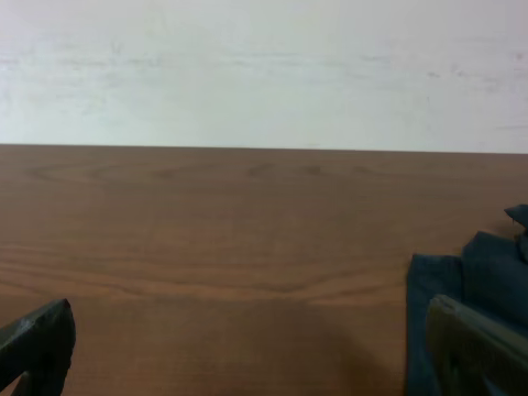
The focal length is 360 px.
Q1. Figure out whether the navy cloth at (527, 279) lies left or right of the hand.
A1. Right

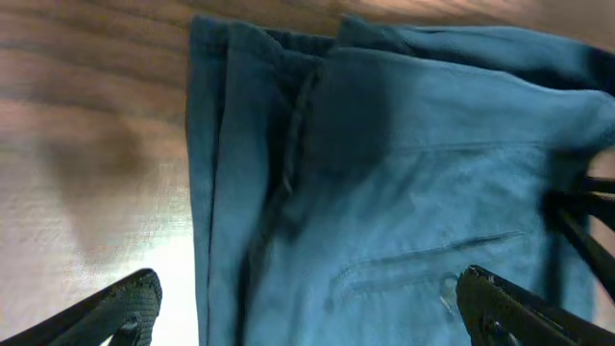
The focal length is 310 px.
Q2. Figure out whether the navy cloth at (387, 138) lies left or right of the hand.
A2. Right

